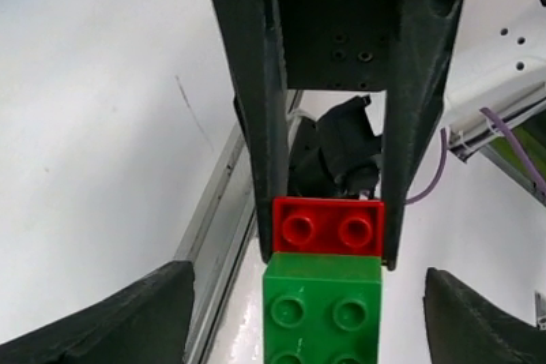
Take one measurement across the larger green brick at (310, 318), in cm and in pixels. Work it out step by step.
Physical span ≈ 3.1 cm
Opposite edges: (264, 316), (378, 322)
Apparent span = √((378 − 264)² + (322 − 316)²) = 114 px
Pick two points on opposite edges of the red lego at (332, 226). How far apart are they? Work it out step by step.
Physical span ≈ 3.2 cm
Opposite edges: (274, 224), (383, 229)
Apparent span = √((383 − 274)² + (229 − 224)²) = 109 px
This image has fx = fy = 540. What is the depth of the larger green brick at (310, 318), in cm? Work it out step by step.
Depth = focal length × physical span / apparent span = 540 × 3.1 / 114 = 14.7 cm
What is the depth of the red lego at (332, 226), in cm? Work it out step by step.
Depth = focal length × physical span / apparent span = 540 × 3.2 / 109 = 15.9 cm
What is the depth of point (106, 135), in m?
0.53
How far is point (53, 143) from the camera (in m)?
0.49
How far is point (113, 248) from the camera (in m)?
0.49
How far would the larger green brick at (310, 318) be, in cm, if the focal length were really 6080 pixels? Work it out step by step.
Depth = focal length × physical span / apparent span = 6080 × 3.1 / 114 = 165.3 cm
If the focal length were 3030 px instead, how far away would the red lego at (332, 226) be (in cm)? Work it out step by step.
Depth = focal length × physical span / apparent span = 3030 × 3.2 / 109 = 89.0 cm
